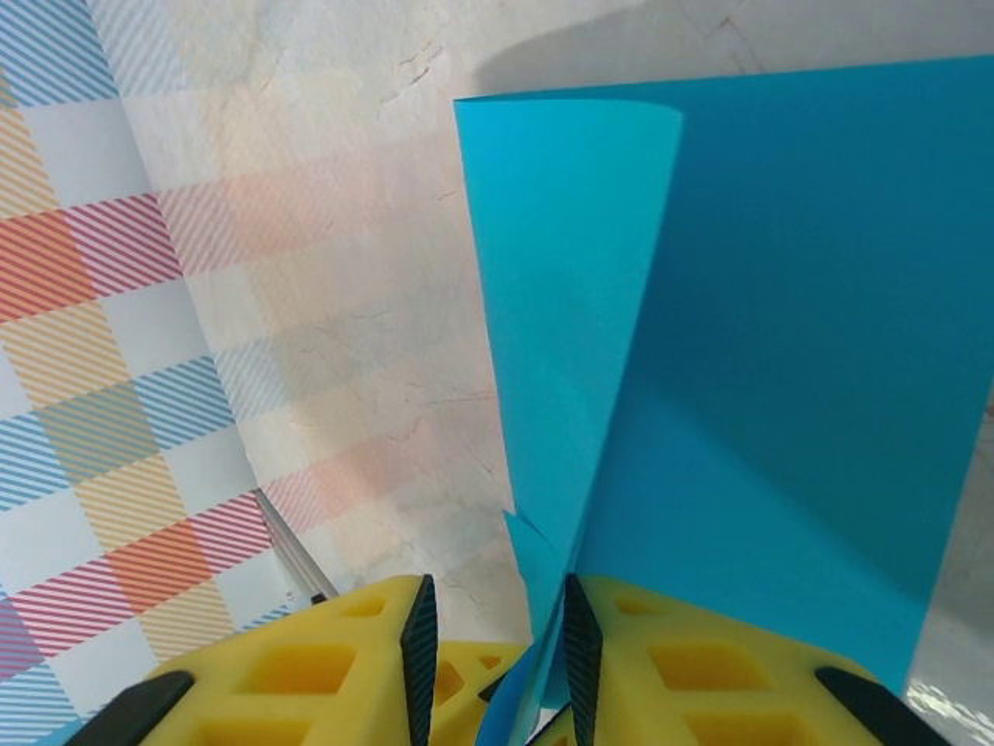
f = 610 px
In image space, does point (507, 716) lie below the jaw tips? yes
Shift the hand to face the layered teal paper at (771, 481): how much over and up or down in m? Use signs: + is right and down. 0.042, -0.016
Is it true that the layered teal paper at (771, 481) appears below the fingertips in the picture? no
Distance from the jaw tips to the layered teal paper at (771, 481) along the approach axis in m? 0.009
